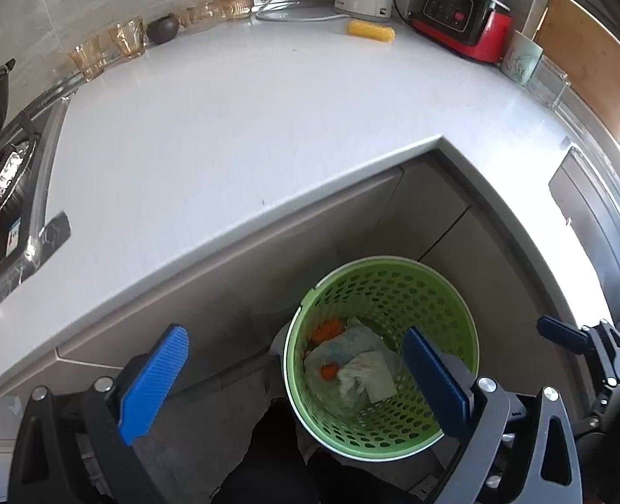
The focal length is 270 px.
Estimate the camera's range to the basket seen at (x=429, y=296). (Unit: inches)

About 14.6in from the camera.

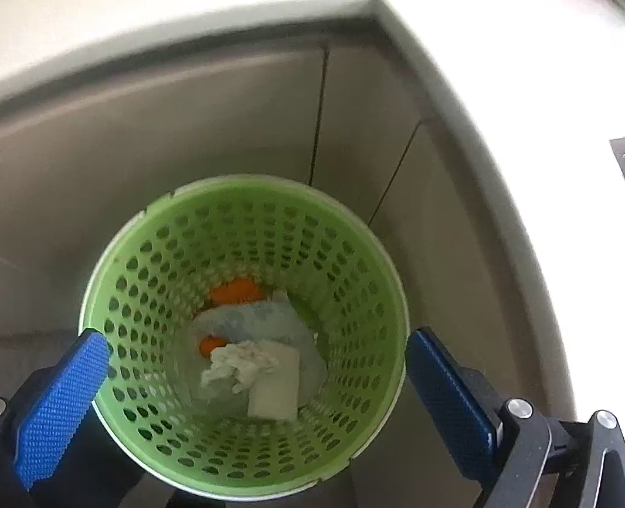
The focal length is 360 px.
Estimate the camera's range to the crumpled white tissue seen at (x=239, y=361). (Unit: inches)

About 16.6in from the camera.

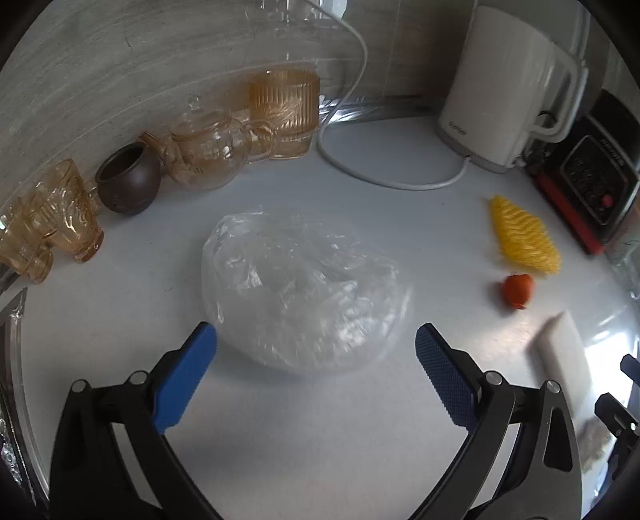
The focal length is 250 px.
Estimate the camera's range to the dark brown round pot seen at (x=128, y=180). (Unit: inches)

About 6.4in from the camera.

